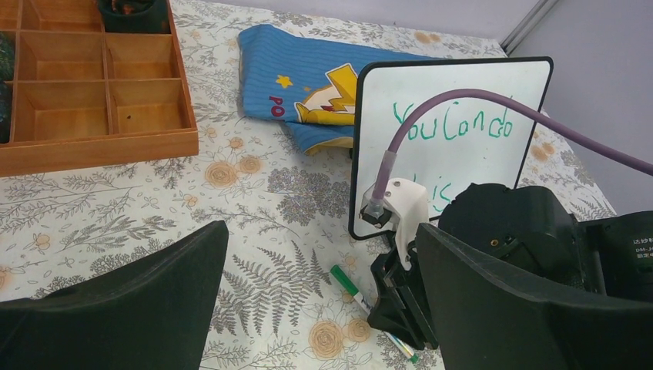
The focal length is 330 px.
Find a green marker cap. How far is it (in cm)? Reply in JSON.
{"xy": [336, 271], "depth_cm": 39.8}
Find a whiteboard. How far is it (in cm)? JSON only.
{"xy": [466, 142], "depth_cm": 42.4}
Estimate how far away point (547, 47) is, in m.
0.80
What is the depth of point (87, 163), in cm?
37.5
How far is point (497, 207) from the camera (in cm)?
20.4
